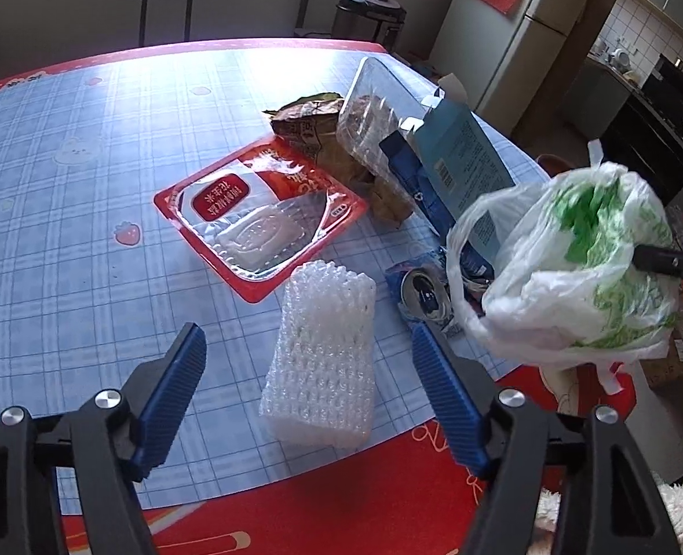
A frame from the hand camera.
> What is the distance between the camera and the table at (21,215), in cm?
25.8
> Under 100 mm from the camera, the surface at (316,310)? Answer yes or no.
no
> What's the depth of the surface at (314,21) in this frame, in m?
1.310
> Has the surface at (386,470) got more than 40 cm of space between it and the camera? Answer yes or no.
no
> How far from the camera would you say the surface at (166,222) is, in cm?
31.2
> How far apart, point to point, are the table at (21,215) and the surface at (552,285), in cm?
48.8
